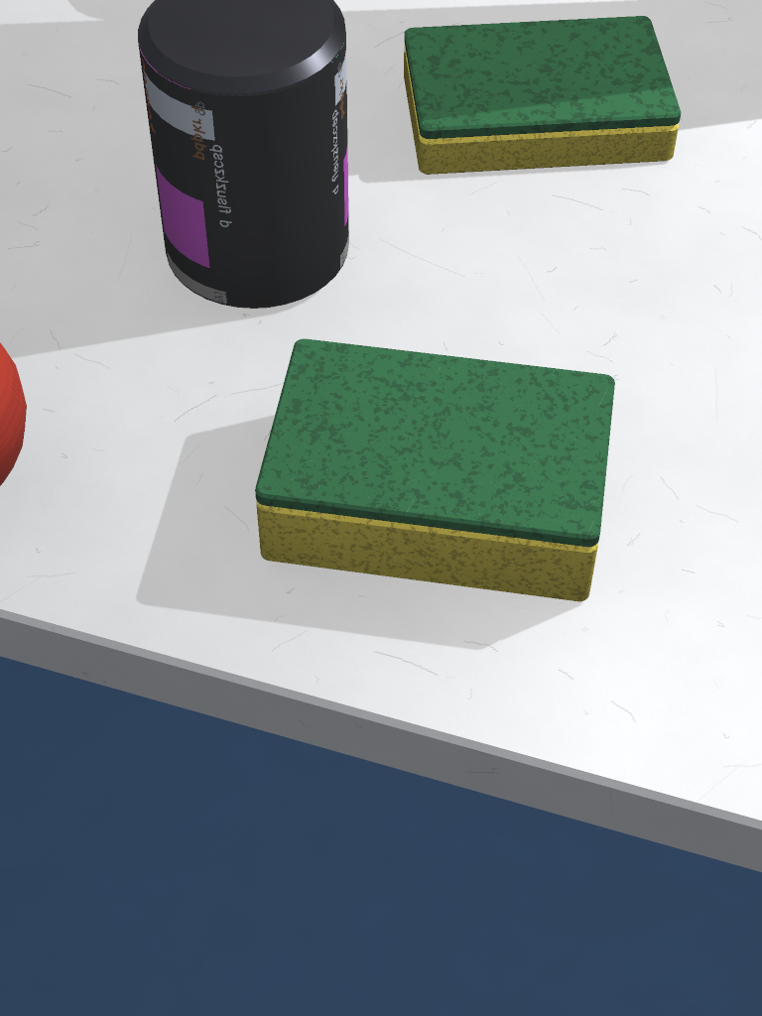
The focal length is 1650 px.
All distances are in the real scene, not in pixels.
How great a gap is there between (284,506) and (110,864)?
40.34 inches

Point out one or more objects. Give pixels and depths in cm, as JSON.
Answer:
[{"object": "sponge", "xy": [437, 469], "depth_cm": 54.9}]

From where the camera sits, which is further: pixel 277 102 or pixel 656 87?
pixel 656 87

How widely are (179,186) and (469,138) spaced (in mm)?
141

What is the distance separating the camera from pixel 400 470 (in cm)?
54.9

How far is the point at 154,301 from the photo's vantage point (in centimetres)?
65.2

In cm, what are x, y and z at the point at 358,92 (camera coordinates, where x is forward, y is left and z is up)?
(73.5, 1.0, 18.5)

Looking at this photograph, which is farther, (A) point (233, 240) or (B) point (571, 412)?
(A) point (233, 240)

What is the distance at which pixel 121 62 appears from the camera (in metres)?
0.749

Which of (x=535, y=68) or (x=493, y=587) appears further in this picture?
(x=535, y=68)

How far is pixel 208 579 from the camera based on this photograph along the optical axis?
566 millimetres

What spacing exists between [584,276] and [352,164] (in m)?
0.117

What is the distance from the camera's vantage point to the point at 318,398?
56.9 cm

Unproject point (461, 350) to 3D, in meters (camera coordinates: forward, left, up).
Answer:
(0.636, -0.031, 0.061)

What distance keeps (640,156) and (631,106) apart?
22 millimetres

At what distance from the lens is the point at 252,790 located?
1.541 metres

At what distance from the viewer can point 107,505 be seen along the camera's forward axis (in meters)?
0.587

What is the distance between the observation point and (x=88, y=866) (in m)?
1.491
